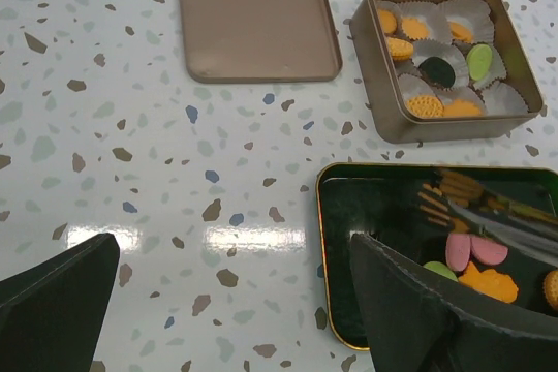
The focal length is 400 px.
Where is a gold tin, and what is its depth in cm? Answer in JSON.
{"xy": [396, 124], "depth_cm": 43.7}
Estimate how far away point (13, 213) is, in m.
0.365
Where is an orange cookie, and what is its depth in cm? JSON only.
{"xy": [426, 106], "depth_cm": 45.8}
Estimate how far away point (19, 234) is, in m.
0.360
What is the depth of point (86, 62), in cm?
42.8
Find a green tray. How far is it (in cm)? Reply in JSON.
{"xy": [362, 197], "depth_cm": 43.3}
